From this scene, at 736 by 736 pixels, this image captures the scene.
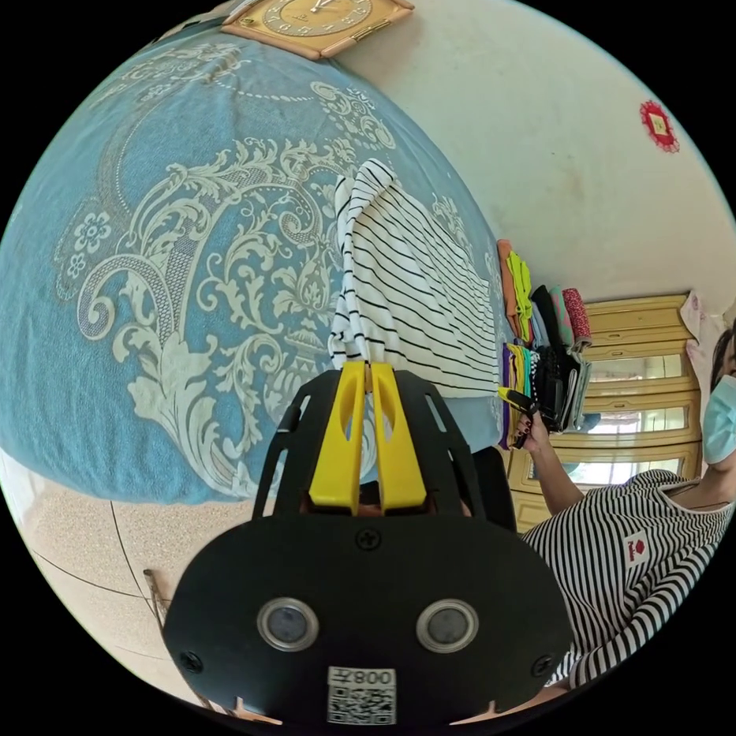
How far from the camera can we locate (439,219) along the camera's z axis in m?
0.595

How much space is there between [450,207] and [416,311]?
0.601 m

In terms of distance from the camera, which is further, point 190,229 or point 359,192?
point 359,192

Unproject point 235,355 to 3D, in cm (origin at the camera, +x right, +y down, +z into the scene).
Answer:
(-13.6, -1.3, 20.3)

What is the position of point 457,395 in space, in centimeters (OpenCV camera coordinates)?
(22.5, 6.9, 52.9)

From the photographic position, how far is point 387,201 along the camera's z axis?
0.390 metres

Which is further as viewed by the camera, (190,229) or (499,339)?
(499,339)

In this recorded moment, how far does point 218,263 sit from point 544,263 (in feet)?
6.624

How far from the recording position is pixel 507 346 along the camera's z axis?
39.12 inches

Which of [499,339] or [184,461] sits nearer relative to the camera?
[184,461]

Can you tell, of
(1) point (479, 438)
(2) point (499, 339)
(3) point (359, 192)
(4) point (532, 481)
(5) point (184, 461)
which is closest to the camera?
(5) point (184, 461)

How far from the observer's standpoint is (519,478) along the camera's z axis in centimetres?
187.0

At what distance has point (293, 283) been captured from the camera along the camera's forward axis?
257 millimetres

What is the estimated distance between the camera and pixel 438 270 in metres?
0.522

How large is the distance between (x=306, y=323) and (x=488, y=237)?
4.362ft

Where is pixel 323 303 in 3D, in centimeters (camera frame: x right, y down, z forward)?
(-6.0, -8.8, 28.9)

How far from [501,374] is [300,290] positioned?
98.1cm

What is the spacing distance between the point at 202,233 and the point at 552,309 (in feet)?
6.855

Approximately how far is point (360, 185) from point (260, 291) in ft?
0.912

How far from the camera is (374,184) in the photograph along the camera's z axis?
348 millimetres

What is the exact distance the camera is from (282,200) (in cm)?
24.1

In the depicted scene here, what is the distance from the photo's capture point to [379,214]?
0.367 meters

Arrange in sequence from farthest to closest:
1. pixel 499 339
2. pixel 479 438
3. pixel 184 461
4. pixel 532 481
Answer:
pixel 532 481
pixel 499 339
pixel 479 438
pixel 184 461
